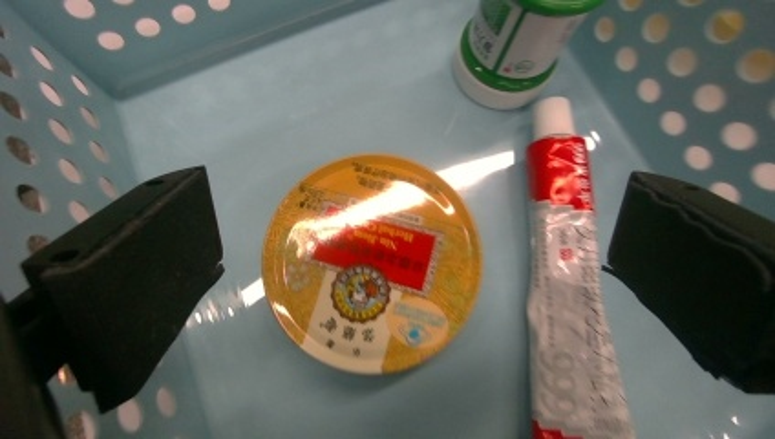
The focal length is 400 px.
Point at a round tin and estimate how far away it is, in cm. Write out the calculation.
Pixel: (371, 251)
Opposite edges: (371, 156), (371, 372)
Apparent size = 372 - 156 = 216 px
Physical size ≈ 6.8 cm
Distance from the camera = focal length × physical size / apparent size = 400 × 6.8 / 216 = 12.6 cm
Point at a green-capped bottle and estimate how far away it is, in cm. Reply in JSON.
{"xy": [518, 32], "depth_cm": 12.9}
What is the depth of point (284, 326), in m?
0.12
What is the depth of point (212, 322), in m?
0.14
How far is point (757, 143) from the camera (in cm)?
11.9
